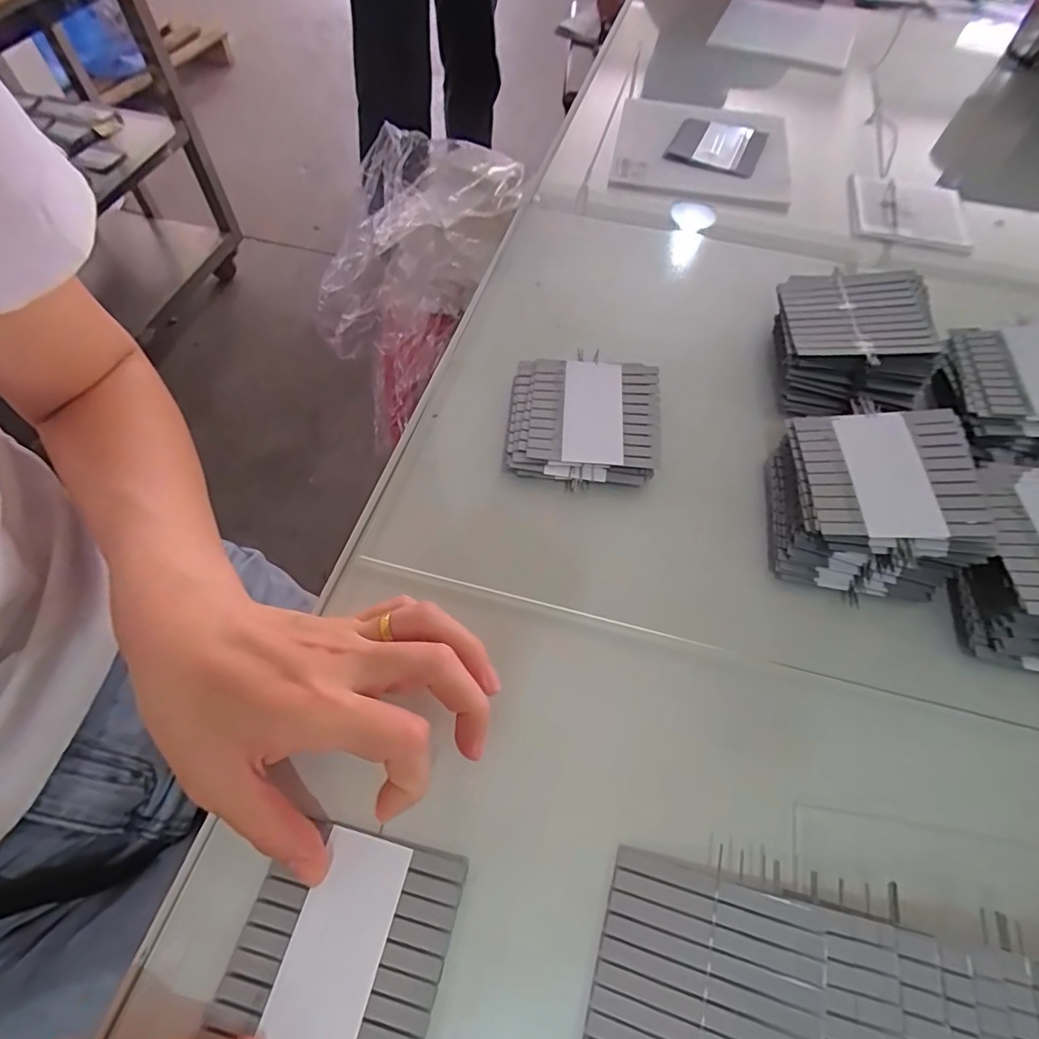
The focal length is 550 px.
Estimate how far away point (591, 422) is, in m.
0.33
